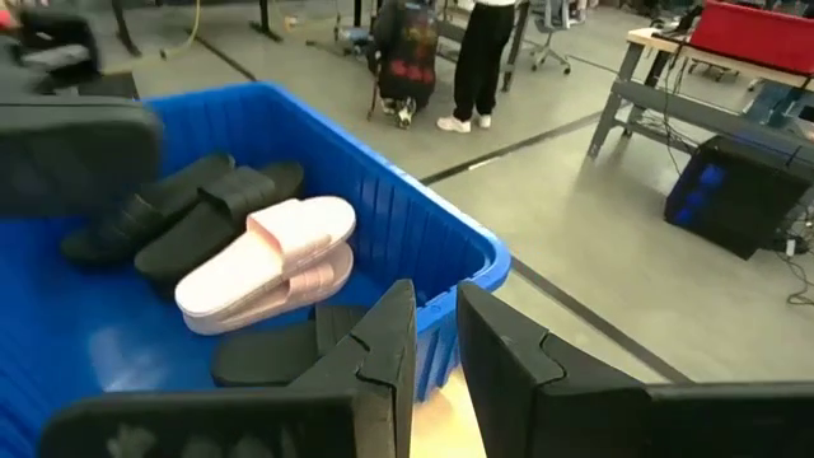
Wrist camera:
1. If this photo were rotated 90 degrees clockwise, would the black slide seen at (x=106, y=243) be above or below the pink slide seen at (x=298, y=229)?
Above
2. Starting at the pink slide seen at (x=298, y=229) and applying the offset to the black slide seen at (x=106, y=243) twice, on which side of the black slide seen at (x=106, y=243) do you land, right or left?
Left
